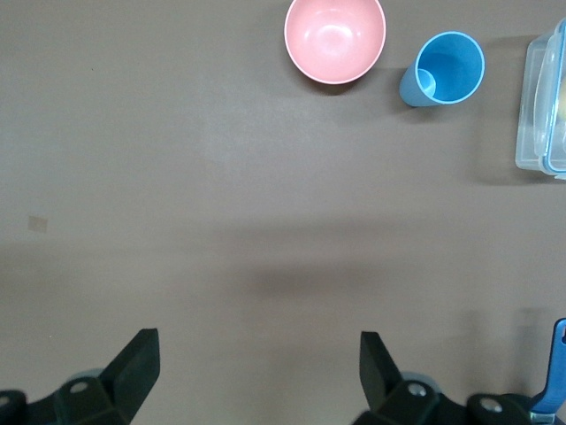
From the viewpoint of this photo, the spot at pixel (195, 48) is 50.9 centimeters away.
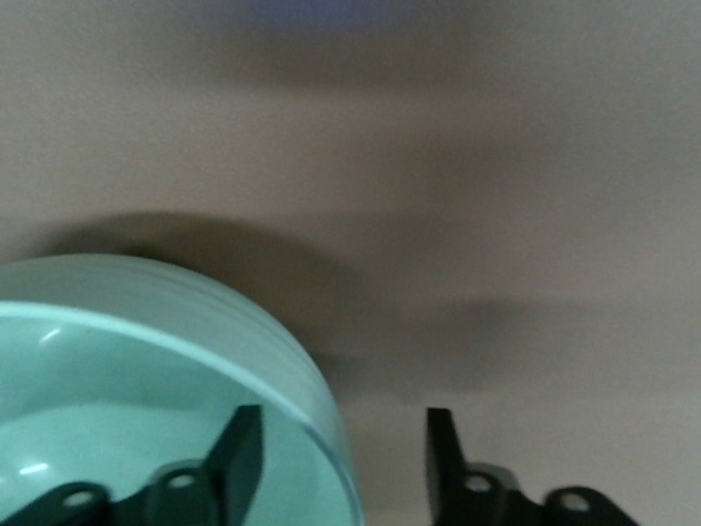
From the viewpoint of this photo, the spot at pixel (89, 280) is 11.2 centimeters away.
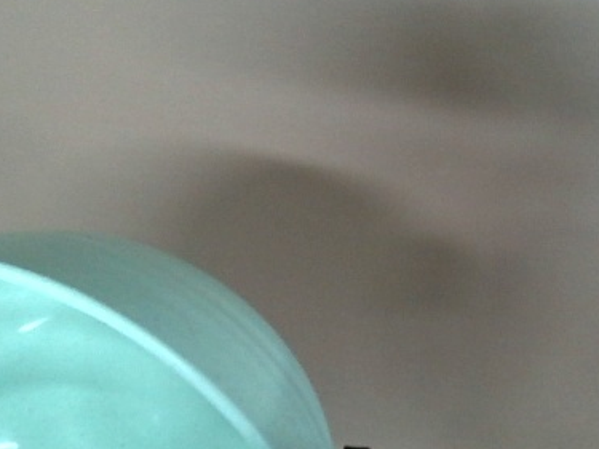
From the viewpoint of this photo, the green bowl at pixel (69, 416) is 18.6 centimeters away.
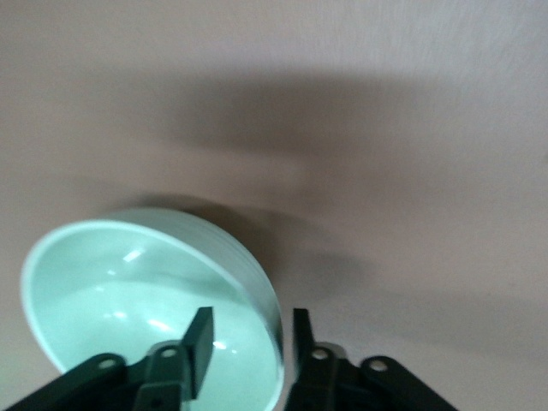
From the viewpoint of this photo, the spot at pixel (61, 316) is 17.7 centimeters away.
